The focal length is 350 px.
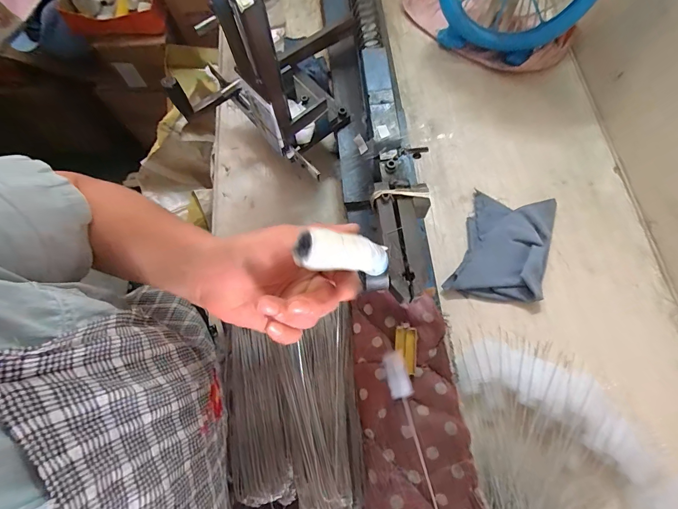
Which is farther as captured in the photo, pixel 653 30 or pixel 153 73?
pixel 153 73

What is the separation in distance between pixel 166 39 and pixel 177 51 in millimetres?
36

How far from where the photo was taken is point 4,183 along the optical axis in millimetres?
240

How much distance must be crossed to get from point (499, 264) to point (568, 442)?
8.34 inches

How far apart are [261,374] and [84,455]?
238mm

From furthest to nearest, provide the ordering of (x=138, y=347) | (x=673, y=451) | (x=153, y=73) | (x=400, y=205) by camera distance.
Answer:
(x=153, y=73)
(x=673, y=451)
(x=400, y=205)
(x=138, y=347)

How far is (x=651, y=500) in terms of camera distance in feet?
1.196

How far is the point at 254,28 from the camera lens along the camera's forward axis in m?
0.302

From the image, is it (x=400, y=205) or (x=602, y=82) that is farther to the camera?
(x=602, y=82)

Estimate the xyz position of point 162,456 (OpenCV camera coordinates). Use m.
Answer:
(-0.120, 0.137, 0.236)

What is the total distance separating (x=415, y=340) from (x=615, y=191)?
38.7cm

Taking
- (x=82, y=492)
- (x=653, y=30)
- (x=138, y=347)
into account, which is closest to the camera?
(x=82, y=492)

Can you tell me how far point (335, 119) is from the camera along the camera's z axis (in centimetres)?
48.7

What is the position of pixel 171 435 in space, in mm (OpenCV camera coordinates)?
(-119, 129, 249)

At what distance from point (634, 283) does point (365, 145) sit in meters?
0.406

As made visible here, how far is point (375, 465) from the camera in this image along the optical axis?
352 millimetres

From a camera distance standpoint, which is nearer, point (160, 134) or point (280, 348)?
point (280, 348)

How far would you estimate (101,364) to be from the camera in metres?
0.221

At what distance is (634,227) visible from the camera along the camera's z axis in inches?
19.19

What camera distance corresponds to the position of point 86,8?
3.321ft

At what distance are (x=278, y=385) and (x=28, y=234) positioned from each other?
0.285 m

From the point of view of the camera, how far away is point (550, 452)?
38.1 cm

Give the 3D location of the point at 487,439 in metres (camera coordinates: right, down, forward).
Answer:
(0.171, 0.212, 0.399)
